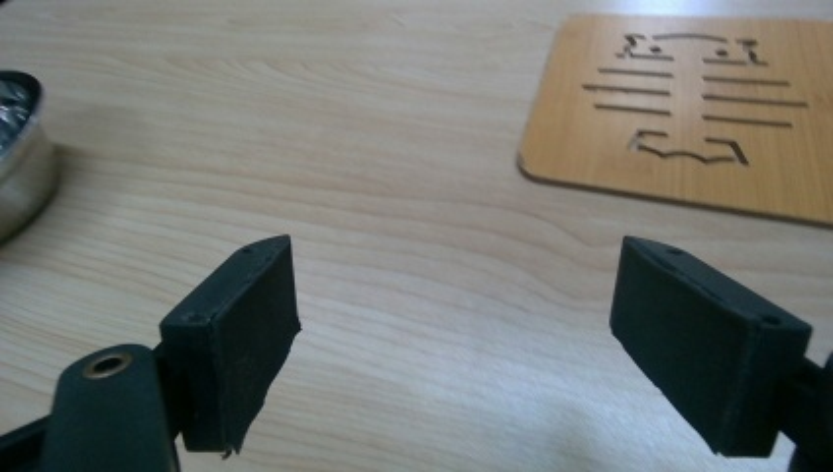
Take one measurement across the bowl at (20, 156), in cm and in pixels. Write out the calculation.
Physical span ≈ 8.0 cm
Edges: (29, 75), (29, 219)
Apparent span = 219 − 75 = 144 px
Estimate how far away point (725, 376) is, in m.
0.066
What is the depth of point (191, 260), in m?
0.201
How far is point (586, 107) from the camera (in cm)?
21.6
